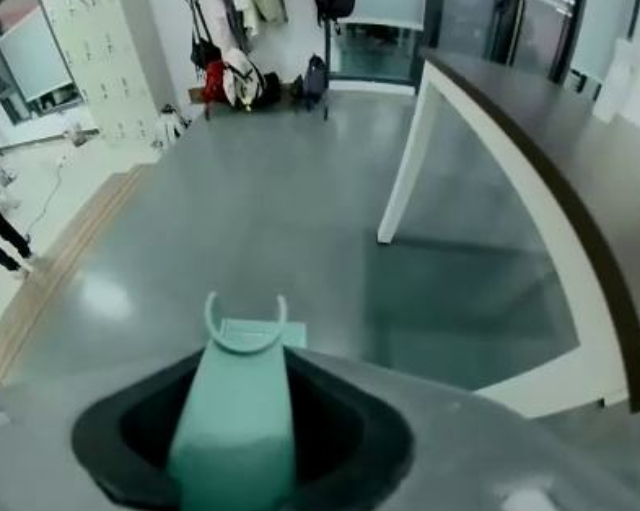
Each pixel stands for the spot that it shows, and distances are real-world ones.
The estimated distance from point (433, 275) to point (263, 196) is 88 centimeters.
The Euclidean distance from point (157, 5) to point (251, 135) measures 166 centimeters.
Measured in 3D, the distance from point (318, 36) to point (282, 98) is 65 centimeters.
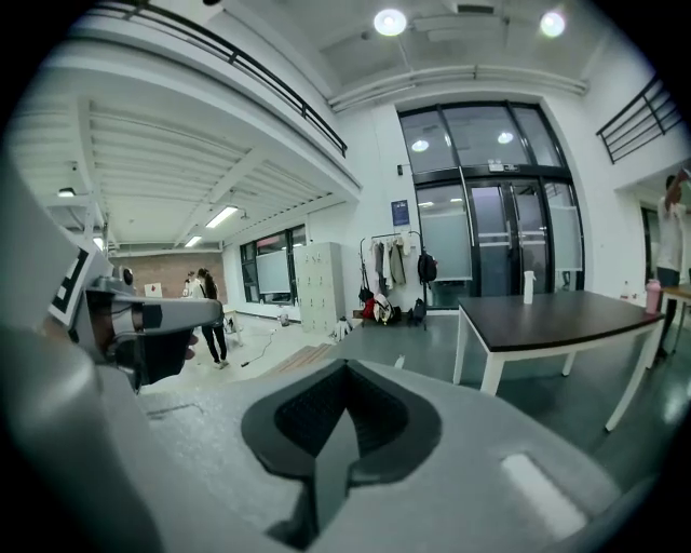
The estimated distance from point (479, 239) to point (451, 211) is 74 centimeters.
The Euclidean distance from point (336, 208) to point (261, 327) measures 348 centimeters.
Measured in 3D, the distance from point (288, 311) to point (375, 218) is 330 centimeters.
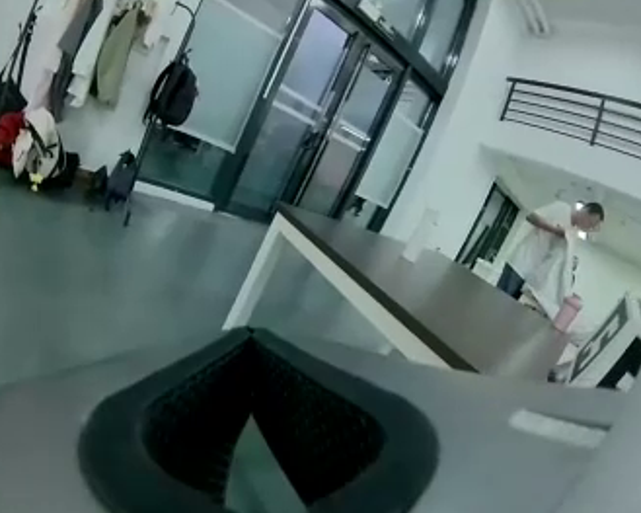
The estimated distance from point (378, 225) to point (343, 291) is 408 centimeters.
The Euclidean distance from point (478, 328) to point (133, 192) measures 259 centimeters.
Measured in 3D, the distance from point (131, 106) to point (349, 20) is 251 centimeters.
